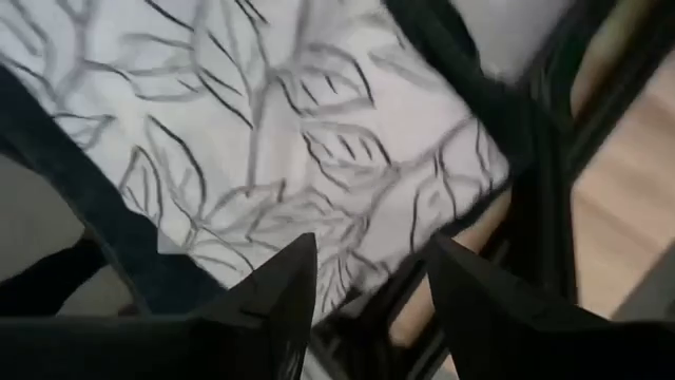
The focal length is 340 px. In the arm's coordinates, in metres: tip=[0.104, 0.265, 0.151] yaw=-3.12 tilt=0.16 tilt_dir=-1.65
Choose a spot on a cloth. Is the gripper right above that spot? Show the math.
Cloth: at (371, 158)
Spot straight below the gripper: (352, 184)
Error right in the image ≈ 0.012 m
Error up in the image ≈ 0.017 m
Image right, in the arm's axes = (cos(yaw), sin(yaw)) = (cos(-3.12), sin(-3.12)) = (-1.000, -0.022)
Image up, in the arm's axes = (-sin(yaw), cos(yaw)) = (0.022, -1.000)
Move = error right × image right + error up × image up = 0.012 × (-1.000, -0.022) + 0.017 × (0.022, -1.000) = (-0.012, -0.017) m
Goal = tip + move = (0.104, 0.265) + (-0.012, -0.017) = (0.092, 0.248) m
Distance to move = √((-0.012)² + (-0.017)²) = 0.021 m
Lined up (within 0.02 m)? 0.021 ≥ 0.02, so no
